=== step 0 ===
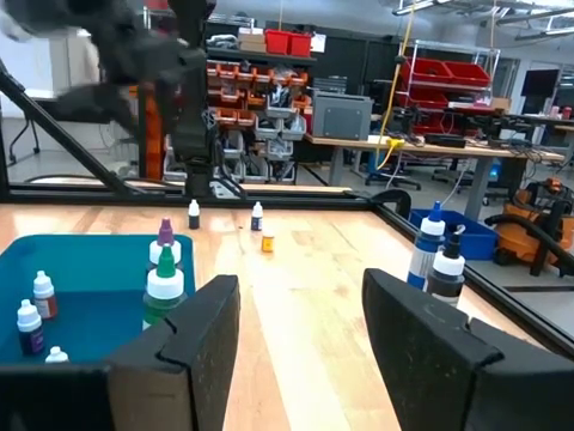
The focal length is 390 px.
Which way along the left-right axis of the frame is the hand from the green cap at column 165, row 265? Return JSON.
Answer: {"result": "right"}
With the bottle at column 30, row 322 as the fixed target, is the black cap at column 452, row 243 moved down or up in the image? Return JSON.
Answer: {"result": "down"}
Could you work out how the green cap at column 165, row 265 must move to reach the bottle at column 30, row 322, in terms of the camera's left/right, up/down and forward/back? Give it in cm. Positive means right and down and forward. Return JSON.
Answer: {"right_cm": -12.5, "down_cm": 5.4, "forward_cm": 3.3}
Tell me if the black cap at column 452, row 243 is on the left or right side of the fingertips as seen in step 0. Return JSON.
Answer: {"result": "right"}
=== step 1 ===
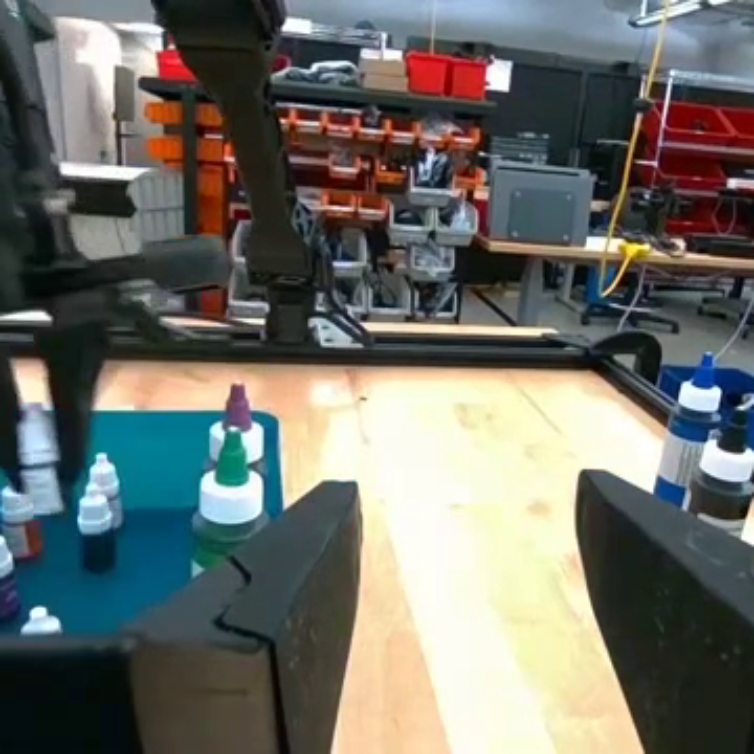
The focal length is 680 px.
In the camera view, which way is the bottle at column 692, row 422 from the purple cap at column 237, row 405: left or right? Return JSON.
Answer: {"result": "right"}
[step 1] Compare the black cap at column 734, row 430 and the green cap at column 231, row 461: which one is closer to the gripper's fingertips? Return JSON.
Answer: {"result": "green cap"}
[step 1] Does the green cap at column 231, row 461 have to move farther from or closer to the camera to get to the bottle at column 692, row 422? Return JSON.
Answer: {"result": "farther"}
